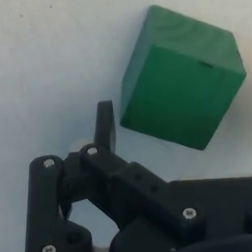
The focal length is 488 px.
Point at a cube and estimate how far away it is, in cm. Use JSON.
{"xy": [182, 77], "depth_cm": 23.1}
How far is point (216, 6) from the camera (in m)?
0.263
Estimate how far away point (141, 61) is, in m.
0.238
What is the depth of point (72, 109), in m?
0.307
